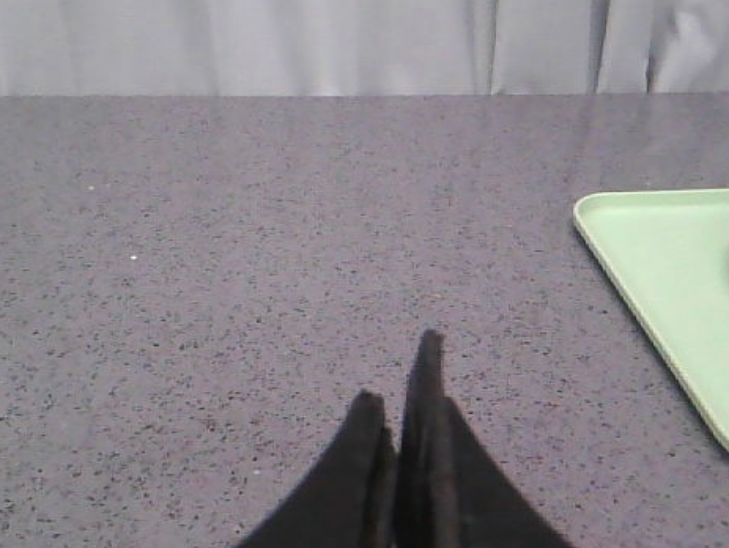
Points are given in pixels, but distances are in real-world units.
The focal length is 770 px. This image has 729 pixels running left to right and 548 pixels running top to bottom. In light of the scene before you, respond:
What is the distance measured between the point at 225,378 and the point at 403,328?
0.332 ft

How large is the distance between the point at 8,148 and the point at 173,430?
0.358 meters

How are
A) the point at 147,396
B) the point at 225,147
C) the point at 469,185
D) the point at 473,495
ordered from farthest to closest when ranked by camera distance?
the point at 225,147
the point at 469,185
the point at 147,396
the point at 473,495

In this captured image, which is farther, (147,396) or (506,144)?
(506,144)

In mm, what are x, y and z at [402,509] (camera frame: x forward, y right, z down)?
(107, 5, 33)

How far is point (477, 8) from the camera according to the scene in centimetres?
70.7

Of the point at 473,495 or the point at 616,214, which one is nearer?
the point at 473,495

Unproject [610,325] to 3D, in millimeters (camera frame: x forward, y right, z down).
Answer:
(436, 141, 29)

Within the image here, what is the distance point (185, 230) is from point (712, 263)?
0.345 meters

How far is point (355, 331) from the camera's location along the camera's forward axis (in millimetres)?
428

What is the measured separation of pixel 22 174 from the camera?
584 mm

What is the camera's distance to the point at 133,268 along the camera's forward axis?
479 mm

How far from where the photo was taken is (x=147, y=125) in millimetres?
665

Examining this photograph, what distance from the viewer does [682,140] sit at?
26.18 inches

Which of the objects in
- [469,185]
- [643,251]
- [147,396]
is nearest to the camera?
[147,396]

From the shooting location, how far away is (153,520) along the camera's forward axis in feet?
1.056

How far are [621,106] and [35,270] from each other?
0.538 metres

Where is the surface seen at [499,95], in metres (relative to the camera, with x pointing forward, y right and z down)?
(0.752, 0.133, -0.175)

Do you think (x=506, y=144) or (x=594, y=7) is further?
(x=594, y=7)

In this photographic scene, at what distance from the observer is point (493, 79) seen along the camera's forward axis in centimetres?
74.6

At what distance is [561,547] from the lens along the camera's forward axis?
0.073 metres

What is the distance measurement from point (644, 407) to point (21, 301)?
343 mm

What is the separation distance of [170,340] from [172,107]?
341 mm
